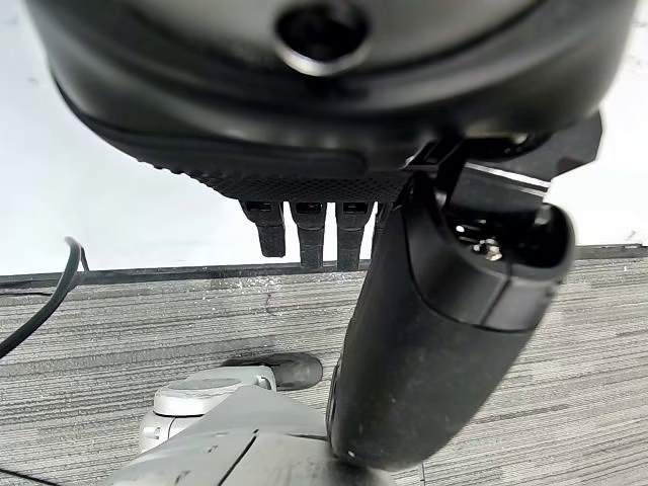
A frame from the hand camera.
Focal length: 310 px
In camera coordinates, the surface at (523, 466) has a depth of 0.57 meters.
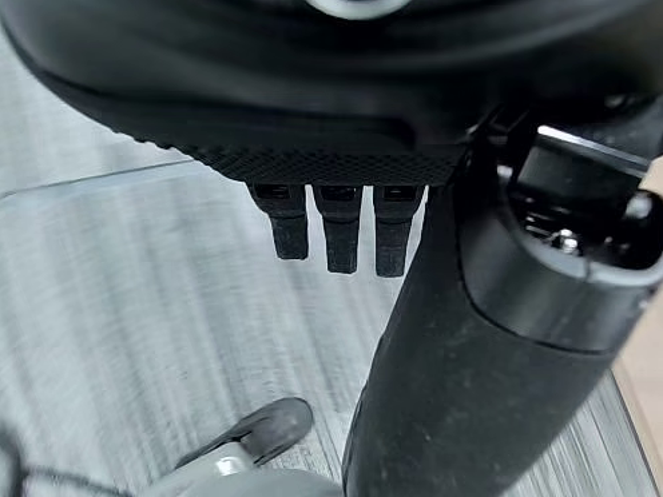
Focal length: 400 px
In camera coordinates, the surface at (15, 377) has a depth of 0.53 meters.
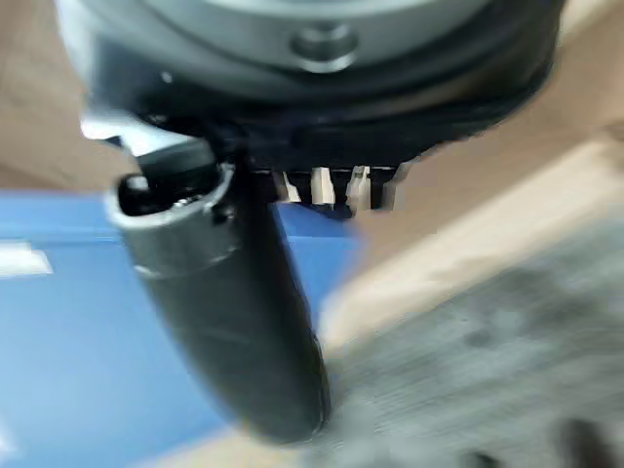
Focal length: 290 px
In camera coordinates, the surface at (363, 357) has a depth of 0.68 meters.
